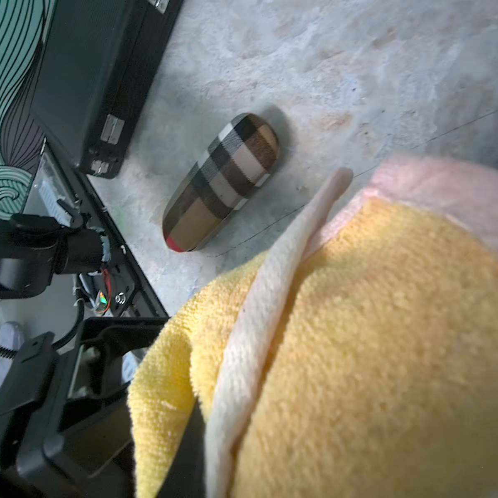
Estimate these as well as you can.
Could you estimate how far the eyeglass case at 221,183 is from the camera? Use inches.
The depth of the eyeglass case at 221,183 is 10.8 in.
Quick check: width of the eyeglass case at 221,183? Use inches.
The width across the eyeglass case at 221,183 works out to 2.5 in.
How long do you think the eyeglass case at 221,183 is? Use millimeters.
Along its longest axis, the eyeglass case at 221,183 measures 162 mm.
